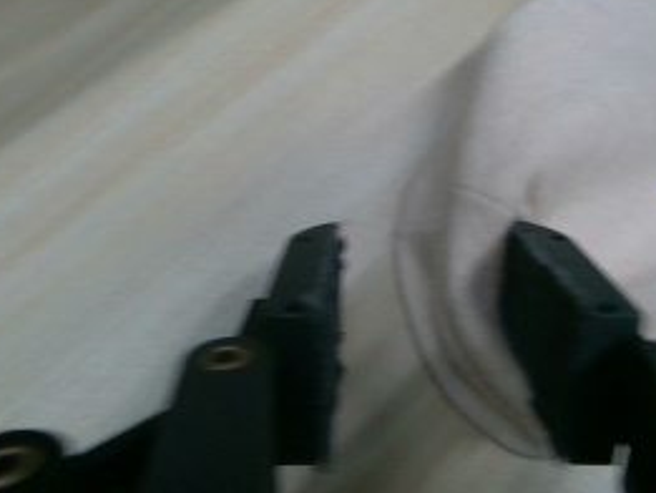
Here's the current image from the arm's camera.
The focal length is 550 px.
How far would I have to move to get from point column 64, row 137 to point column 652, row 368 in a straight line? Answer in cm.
13.2 centimetres

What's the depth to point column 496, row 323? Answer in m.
0.095 metres

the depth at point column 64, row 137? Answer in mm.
135 millimetres

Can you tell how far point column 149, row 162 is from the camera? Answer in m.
0.133 metres

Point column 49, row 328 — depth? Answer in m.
0.119 metres

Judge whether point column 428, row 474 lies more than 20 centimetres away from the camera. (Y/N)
N

